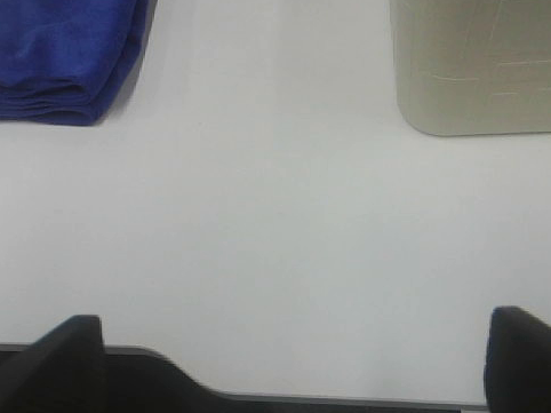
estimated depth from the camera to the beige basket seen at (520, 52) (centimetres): 29.8
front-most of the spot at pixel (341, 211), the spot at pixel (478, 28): spot at pixel (478, 28)
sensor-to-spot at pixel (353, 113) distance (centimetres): 39.7
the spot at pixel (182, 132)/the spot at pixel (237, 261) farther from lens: spot at pixel (182, 132)
